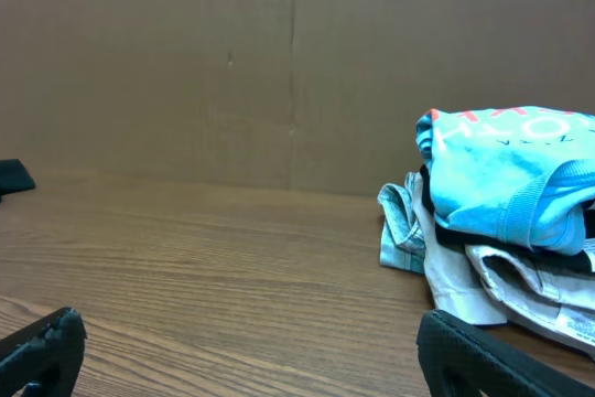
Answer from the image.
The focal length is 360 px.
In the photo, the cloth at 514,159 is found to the right of the gripper.
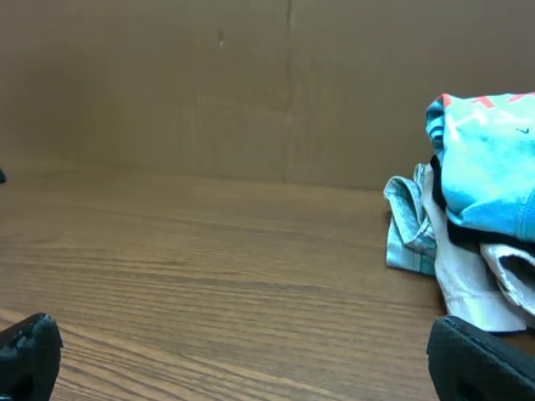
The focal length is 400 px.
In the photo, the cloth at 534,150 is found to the right of the gripper.
